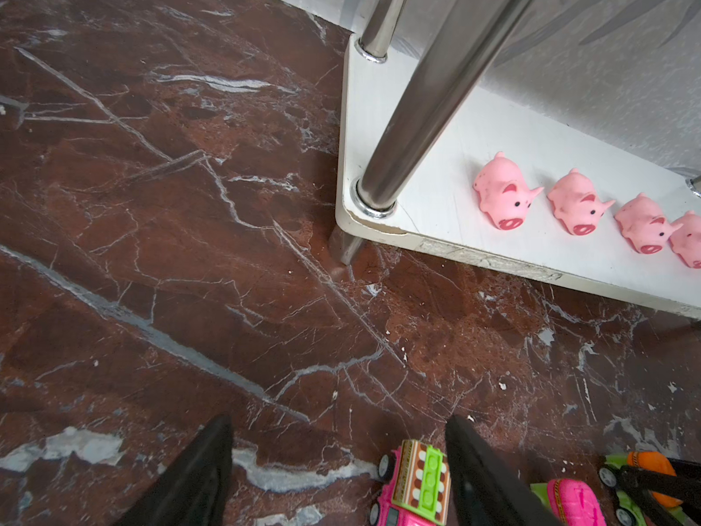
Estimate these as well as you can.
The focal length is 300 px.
**Question:** Please compute the straight-line distance between point (529, 29) and the pink car at (413, 485).
**Answer:** roughly 55.7 cm

**Question:** So how far away from us is point (241, 458) in this picture?
**Answer:** Around 15.9 cm.

**Question:** How far does the pink car at (413, 485) lie from the point of view of this shot?
**Answer:** Approximately 15.2 cm.

